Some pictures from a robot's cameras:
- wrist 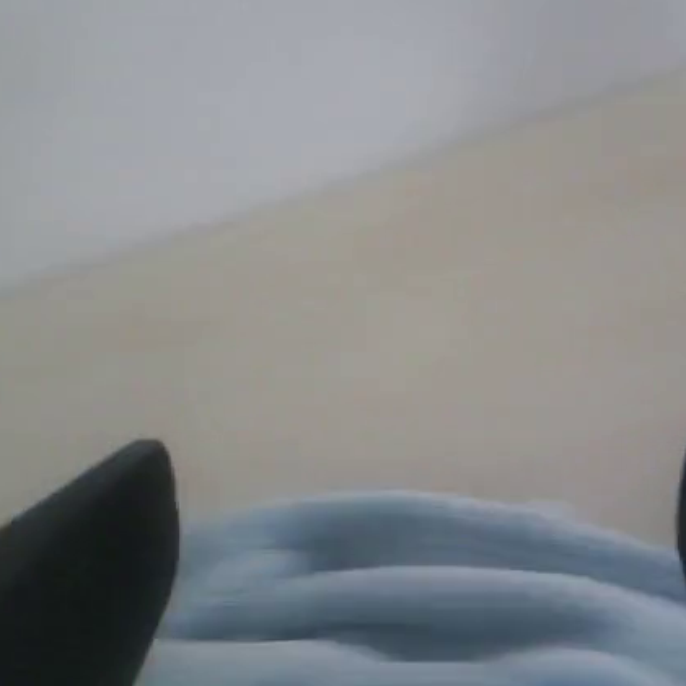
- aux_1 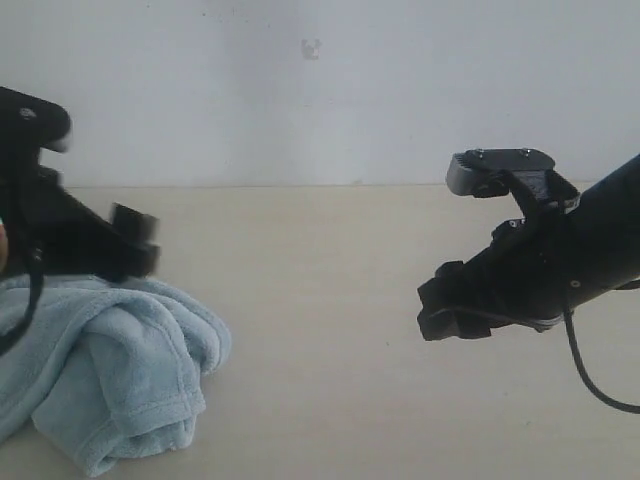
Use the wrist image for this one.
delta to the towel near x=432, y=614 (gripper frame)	0.0 in left, then 5.9 in down, then 6.1 in forward.
